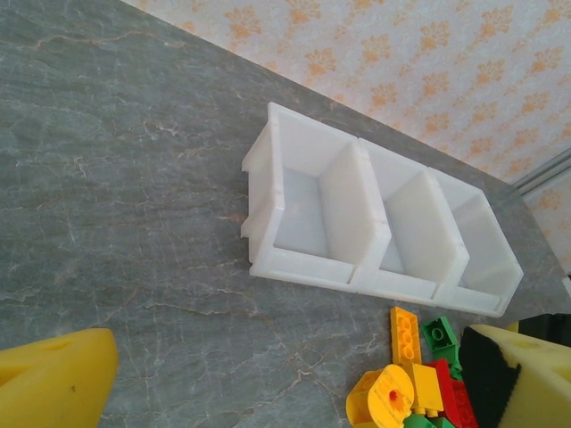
1. depth from camera for the spot at (x=66, y=365)
Measure in m.
Close to 0.075 m.
2. Work out which of the spot at (x=230, y=157) and the spot at (x=184, y=44) is closer to the camera.
That would be the spot at (x=230, y=157).
3. How far away from the viewer does the spot at (x=181, y=376) sit in m?
Looks like 0.262 m.
4. Give the depth of the spot at (x=325, y=349) relative to the camera. Measure in m.
Close to 0.337 m.
5. Give the depth of the spot at (x=137, y=149) relative to the camera. Measure in m.
Roughly 0.356 m from the viewpoint.
